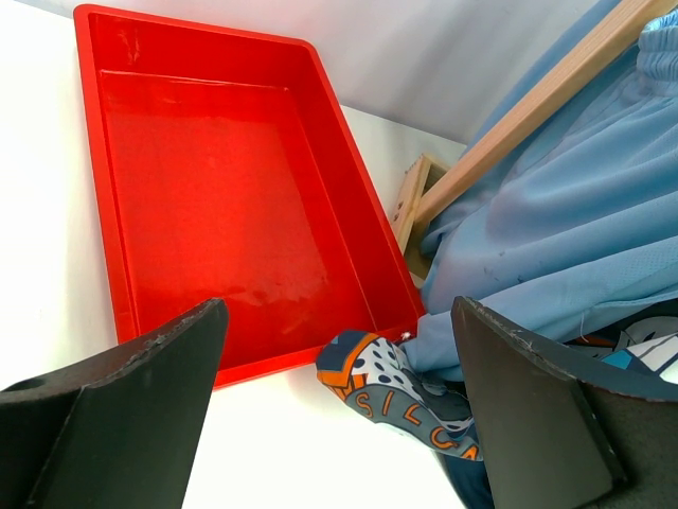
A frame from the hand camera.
As seen in the photo, which lies farther from the camera: the spot at (408, 207) or the spot at (381, 387)?
Answer:
I think the spot at (408, 207).
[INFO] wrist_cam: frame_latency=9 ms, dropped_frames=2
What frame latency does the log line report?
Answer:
The log line reports a frame latency of 9 ms.
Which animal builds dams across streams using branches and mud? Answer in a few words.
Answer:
The beaver
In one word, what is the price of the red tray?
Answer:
Unknown
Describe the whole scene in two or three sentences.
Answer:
An empty red tray sits on a white surface, with two dark gripper fingers reaching in from the bottom of the view. On the right, light blue fabric hangs by a light wooden bar, and below it is a dark patterned cloth with orange lettering. Behind everything is a plain pale wall.
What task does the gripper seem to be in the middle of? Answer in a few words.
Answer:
Handling or sorting clothes
